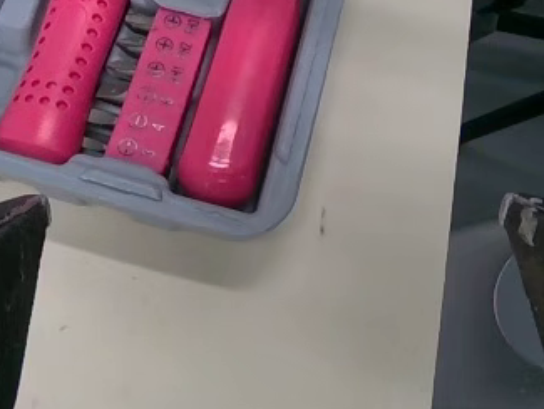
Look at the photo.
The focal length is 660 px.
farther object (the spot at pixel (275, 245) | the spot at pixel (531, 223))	the spot at pixel (275, 245)
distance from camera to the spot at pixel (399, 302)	18.3cm
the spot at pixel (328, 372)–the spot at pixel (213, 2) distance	10.4cm
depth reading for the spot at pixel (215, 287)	17.6cm
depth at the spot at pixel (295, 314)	17.8cm
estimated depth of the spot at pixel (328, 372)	17.5cm
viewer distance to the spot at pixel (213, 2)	18.1cm
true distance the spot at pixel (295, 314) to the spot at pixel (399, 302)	2.8cm
